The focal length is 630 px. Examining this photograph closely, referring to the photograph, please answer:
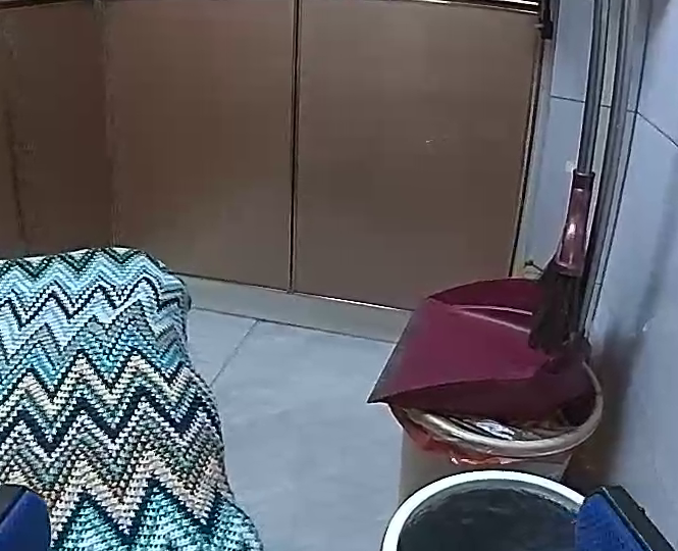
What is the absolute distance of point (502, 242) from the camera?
3.960 feet

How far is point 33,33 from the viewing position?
3.318 ft

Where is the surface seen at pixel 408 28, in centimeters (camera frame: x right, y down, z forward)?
(12.8, -45.0, 107.6)

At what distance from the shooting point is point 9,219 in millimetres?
1053

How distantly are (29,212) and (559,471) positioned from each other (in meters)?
1.02

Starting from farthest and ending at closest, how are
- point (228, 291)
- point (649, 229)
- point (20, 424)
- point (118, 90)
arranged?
point (228, 291) > point (118, 90) > point (649, 229) > point (20, 424)

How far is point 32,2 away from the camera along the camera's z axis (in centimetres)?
98.6

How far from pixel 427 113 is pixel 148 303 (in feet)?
2.54

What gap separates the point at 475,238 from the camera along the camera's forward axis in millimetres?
1218

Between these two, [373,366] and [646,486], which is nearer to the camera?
[646,486]

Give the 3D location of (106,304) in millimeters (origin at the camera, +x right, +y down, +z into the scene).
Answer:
(-201, 24, 519)

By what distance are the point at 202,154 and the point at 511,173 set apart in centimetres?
62.6

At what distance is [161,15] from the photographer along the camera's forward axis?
1168 mm

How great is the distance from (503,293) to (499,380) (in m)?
0.24

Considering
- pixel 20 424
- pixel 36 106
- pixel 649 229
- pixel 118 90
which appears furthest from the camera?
pixel 118 90

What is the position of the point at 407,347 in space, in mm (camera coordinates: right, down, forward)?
(88, 92, 805)

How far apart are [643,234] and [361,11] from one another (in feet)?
2.09

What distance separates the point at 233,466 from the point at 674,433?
2.281 ft

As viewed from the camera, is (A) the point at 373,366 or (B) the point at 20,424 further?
(A) the point at 373,366

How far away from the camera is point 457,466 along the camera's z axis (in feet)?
2.24

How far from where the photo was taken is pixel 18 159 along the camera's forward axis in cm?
104.8

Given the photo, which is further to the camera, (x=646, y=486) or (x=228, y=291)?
(x=228, y=291)

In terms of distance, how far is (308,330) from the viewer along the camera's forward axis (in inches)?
55.16
